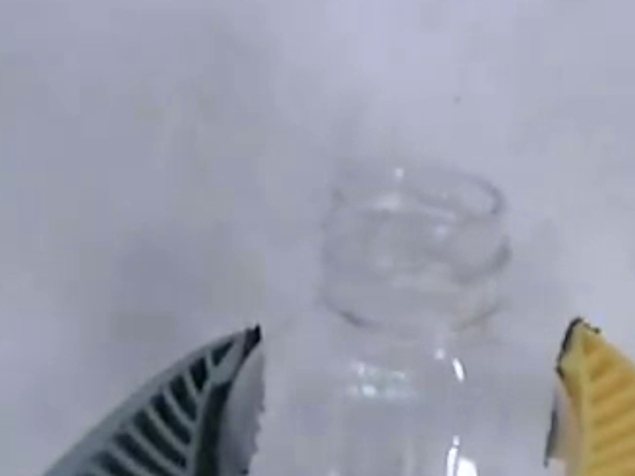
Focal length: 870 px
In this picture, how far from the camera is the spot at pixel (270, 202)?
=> It's roughly 16.1 centimetres from the lens.
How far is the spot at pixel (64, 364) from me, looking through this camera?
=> 16.5 centimetres or so.
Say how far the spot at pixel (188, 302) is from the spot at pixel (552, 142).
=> About 7.3 centimetres, straight-line.
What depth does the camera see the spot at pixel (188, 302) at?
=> 16.3 centimetres or so.
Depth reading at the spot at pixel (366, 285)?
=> It's about 14.6 centimetres away.
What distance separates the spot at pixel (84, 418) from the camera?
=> The camera is 16.7 centimetres from the spot at pixel (84, 418).
